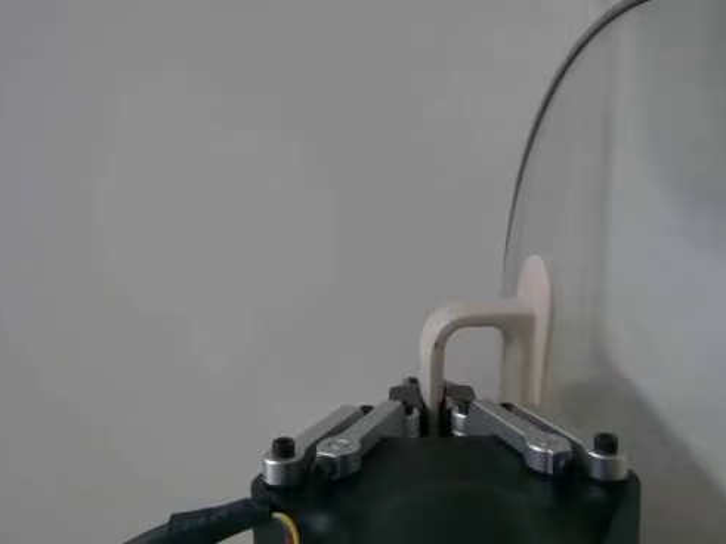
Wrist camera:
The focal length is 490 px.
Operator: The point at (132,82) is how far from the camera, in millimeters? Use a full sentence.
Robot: Looking through the camera, the point at (132,82) is about 593 mm away.
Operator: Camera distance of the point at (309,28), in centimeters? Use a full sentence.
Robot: The point at (309,28) sits 55.7 cm from the camera.
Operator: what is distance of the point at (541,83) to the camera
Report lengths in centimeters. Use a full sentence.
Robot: The point at (541,83) is at a depth of 54.7 cm.
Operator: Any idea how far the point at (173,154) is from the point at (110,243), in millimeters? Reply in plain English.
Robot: Straight-line distance, the point at (173,154) to the point at (110,243): 146 mm.
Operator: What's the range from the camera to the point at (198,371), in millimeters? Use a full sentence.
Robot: The depth of the point at (198,371) is 678 mm.
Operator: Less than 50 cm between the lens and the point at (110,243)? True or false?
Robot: False
